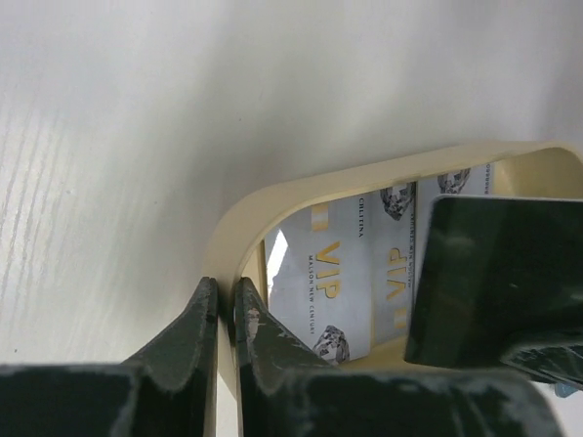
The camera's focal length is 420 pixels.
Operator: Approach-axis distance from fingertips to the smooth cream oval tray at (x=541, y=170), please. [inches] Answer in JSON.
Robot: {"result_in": 3.1}
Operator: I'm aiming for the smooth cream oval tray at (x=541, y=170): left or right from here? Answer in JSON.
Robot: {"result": "right"}
